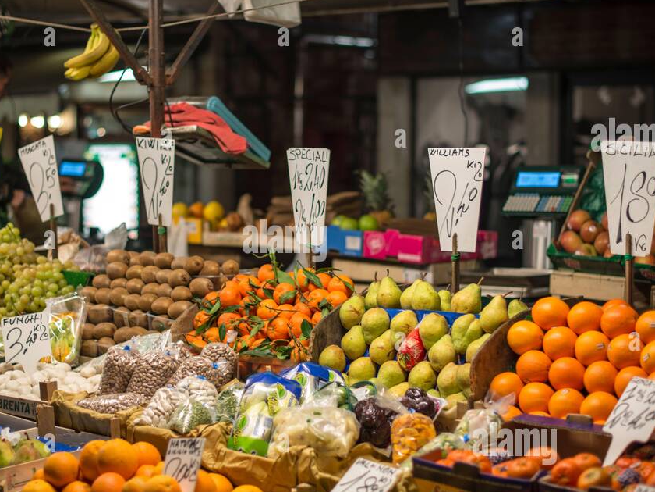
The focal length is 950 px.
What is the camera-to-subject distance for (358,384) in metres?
3.47

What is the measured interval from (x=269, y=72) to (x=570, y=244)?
5.91 m

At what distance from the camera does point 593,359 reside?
3.26 m

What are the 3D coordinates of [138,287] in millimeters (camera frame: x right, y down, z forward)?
(-945, 204, 4708)

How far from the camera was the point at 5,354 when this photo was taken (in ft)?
13.4

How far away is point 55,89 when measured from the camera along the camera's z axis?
946 centimetres

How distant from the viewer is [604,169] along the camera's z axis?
3.40 metres

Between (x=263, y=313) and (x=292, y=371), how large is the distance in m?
0.61

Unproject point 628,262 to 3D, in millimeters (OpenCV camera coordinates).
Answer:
(1113, 60, 3568)

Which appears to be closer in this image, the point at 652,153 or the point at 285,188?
the point at 652,153

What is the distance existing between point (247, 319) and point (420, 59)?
5471 mm

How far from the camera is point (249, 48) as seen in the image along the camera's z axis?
10.3 metres

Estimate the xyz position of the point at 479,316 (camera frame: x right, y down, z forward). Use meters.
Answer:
(0.59, 0.28, 3.75)

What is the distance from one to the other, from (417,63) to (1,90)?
3853 mm

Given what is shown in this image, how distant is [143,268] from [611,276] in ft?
8.25

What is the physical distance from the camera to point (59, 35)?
400 inches

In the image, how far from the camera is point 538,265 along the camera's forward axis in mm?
7590

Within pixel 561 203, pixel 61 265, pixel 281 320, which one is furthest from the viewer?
pixel 561 203

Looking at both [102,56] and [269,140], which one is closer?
[102,56]

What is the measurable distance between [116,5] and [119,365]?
4.77m

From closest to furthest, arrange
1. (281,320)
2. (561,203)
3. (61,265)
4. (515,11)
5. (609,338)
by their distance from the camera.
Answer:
(609,338), (281,320), (61,265), (561,203), (515,11)

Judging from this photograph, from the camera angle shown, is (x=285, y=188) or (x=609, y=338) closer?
(x=609, y=338)

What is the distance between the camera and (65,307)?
468cm
